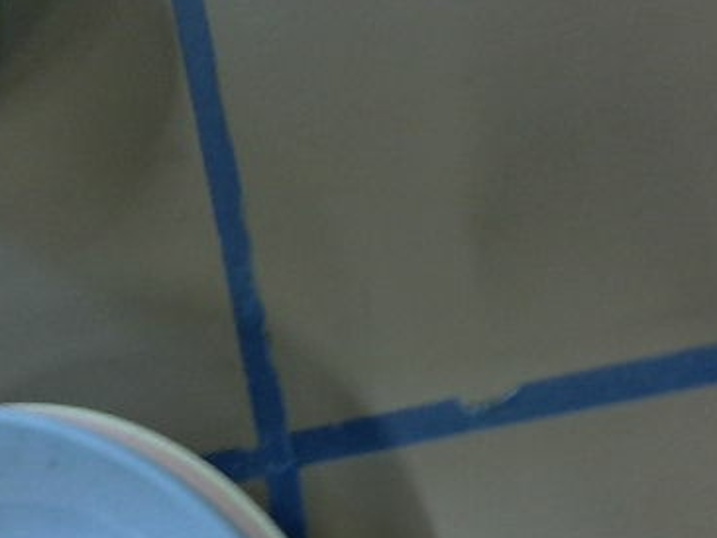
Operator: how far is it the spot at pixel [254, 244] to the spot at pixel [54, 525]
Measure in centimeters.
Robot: around 9.8 cm
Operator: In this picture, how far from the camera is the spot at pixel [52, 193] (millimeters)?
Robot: around 279 mm
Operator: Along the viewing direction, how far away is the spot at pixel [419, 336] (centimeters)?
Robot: around 24.7 cm
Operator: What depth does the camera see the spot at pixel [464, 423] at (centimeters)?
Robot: around 24.2 cm
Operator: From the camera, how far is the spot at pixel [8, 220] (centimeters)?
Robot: around 28.3 cm
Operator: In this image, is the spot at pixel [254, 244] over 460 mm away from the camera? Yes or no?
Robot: no
